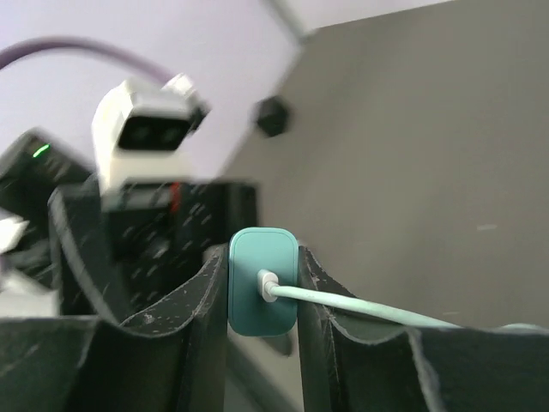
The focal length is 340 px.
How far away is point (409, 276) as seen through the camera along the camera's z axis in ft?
1.35

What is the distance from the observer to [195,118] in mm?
215

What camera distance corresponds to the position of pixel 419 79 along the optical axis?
1.834 ft

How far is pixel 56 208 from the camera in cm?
17.1

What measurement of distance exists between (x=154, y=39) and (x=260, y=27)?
279 mm

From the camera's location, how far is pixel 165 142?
22.2 centimetres

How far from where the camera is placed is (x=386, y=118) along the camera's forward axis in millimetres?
564

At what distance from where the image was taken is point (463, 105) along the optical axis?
0.48 meters

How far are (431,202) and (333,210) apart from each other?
0.498 feet

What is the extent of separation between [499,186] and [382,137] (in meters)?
0.20

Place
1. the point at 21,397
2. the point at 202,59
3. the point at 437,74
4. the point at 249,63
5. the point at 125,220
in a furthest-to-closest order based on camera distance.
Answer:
1. the point at 249,63
2. the point at 202,59
3. the point at 437,74
4. the point at 125,220
5. the point at 21,397

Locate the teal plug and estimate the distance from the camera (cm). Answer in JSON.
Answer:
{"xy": [262, 296], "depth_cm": 9.2}

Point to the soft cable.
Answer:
(360, 304)

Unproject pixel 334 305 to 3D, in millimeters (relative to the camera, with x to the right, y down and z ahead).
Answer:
(15, 24, 85)

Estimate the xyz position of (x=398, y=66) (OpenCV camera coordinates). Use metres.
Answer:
(0.226, -0.259, 0.607)

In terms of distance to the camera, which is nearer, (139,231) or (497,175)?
(139,231)

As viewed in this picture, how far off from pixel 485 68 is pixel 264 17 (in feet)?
1.90

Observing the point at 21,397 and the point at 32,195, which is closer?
the point at 21,397

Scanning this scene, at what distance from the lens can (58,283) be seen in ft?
0.59
